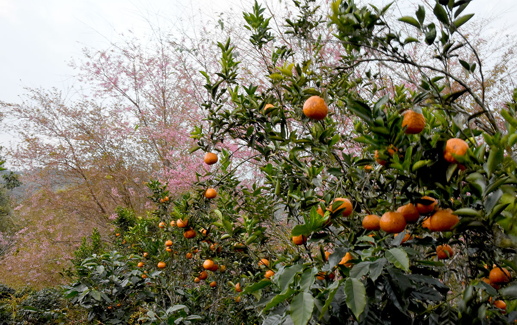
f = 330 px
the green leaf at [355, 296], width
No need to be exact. 4 cm
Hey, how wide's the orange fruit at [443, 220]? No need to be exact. 7 cm
